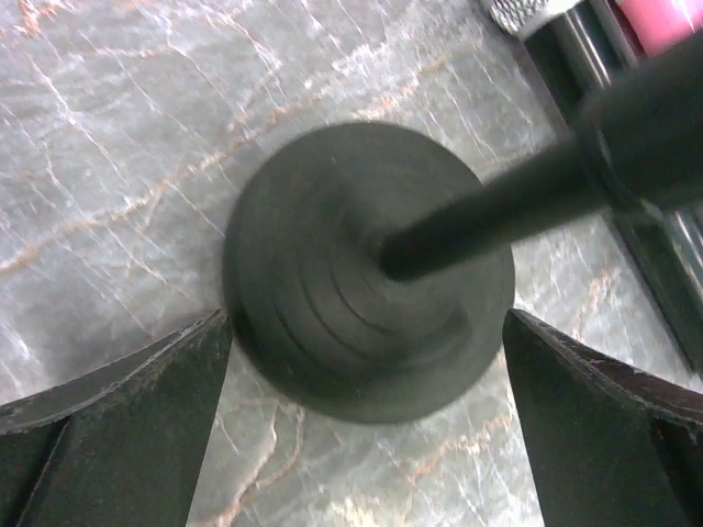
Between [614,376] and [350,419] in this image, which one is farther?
[350,419]

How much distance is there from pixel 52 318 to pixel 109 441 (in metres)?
0.07

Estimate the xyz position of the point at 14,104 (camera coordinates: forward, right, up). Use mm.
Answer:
(146, -101, 48)

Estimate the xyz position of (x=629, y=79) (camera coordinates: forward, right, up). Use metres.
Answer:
(0.065, 0.039, 0.026)

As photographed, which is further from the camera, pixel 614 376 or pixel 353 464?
pixel 353 464

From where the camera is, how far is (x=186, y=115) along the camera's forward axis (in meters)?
0.16

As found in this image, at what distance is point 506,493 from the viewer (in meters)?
0.18

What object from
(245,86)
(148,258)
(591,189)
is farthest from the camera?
(245,86)

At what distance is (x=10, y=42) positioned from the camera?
0.490 ft

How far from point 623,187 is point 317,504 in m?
0.13

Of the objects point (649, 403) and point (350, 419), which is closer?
point (649, 403)

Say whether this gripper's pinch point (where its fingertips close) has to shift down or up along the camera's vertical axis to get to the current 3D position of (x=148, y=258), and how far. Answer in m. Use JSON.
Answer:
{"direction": "up", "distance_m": 0.021}

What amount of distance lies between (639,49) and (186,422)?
0.28 meters

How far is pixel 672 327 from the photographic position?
0.735 feet

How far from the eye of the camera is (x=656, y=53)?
6.3cm

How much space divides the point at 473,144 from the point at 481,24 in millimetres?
63

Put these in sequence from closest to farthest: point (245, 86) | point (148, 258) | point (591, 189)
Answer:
point (591, 189) < point (148, 258) < point (245, 86)

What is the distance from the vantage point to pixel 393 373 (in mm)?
156

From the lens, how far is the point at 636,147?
0.208ft

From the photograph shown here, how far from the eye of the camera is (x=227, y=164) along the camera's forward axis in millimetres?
165

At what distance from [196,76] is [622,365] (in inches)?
6.21

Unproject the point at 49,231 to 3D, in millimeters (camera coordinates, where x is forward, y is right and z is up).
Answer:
(143, -89, 10)

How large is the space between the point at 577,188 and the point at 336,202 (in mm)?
93

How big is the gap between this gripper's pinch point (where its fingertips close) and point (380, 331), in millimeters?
8

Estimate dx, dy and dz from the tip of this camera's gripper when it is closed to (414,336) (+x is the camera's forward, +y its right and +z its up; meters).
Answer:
(0.009, 0.017, -0.005)

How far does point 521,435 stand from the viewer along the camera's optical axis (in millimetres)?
185

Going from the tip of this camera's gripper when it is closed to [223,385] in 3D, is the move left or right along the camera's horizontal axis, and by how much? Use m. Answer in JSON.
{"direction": "left", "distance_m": 0.045}
